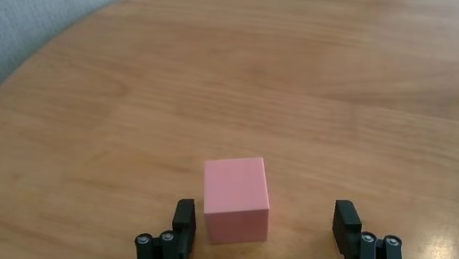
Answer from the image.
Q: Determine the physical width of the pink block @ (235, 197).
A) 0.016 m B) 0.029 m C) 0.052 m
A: B) 0.029 m
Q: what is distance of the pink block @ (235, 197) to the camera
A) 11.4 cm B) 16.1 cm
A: B) 16.1 cm
